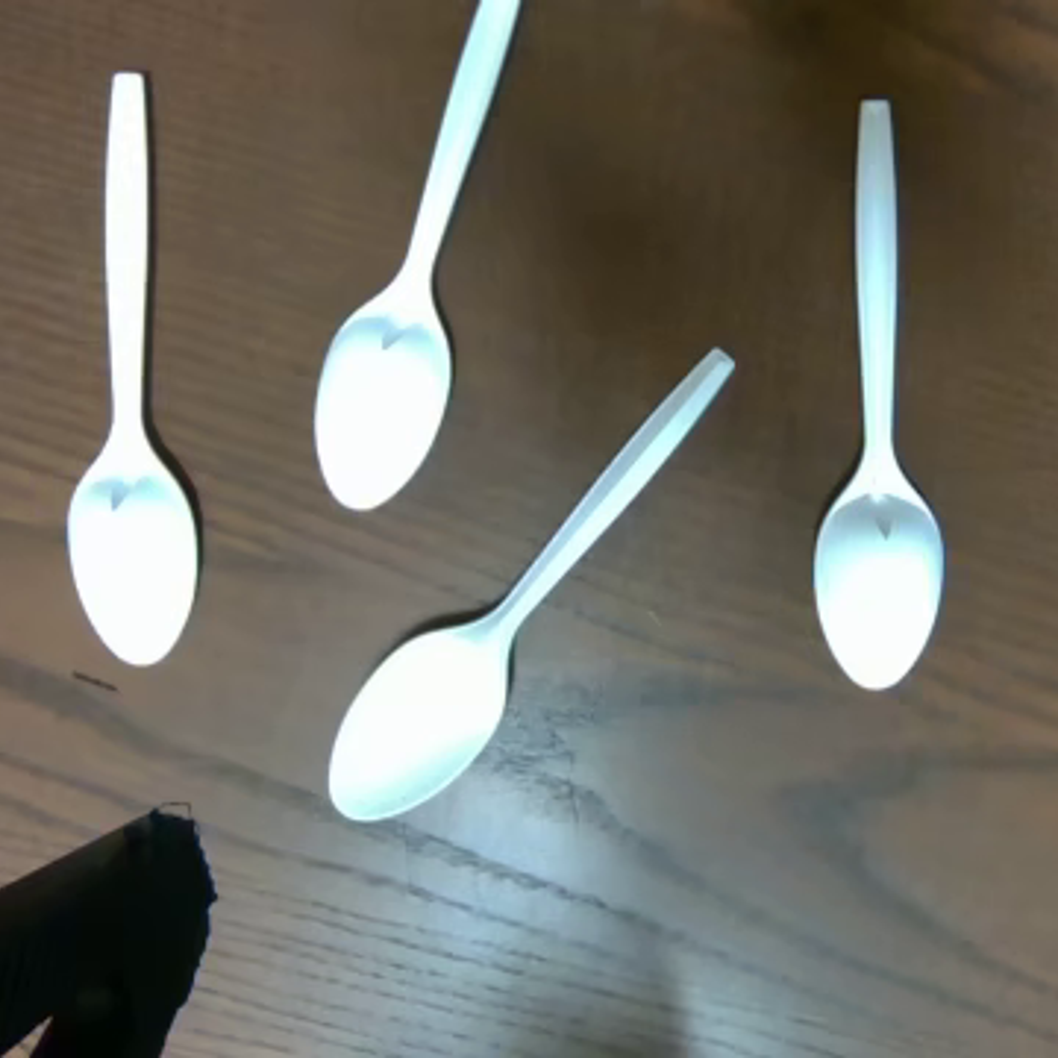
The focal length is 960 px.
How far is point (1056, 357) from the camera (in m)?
0.279
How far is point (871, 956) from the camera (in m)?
0.290
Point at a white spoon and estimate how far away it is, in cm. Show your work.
Location: (127, 515)
Edge pixels: (132, 74), (132, 662)
Span in the image = 662 - 74 = 588 px
Real span ~ 17.0 cm
Distance = focal length * real span / span in the image = 960 * 17.0 / 588 = 27.8 cm
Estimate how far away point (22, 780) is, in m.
0.283
